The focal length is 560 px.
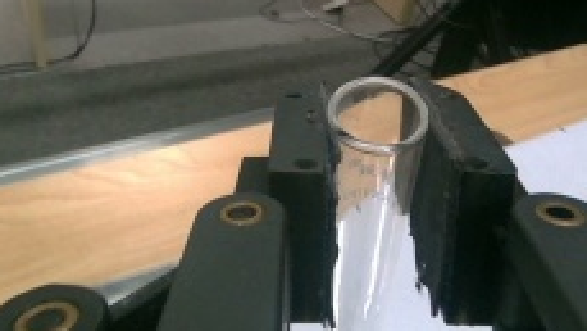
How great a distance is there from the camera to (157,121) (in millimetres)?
1397

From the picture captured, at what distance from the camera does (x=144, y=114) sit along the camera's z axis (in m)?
1.411

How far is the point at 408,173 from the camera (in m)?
0.094

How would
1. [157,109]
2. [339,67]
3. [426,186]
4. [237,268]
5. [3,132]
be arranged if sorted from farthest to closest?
[339,67], [157,109], [3,132], [426,186], [237,268]

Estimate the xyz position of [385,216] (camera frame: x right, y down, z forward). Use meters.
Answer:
(0.016, 0.009, 0.097)

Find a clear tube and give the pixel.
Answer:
(365, 209)

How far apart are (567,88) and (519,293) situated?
0.487 meters

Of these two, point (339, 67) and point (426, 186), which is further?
point (339, 67)

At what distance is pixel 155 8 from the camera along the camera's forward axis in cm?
178.6

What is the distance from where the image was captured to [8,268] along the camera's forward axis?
29.6 centimetres

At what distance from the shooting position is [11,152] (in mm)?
1263

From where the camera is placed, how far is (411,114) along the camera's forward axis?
3.83 inches

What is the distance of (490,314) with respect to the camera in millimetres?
86

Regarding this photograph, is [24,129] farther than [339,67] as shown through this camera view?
No

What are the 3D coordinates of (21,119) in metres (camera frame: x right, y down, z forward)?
(-0.648, -0.112, 1.339)

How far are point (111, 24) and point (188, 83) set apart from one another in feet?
1.226

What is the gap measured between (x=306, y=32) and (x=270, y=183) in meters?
1.775

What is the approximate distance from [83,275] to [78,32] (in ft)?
4.872
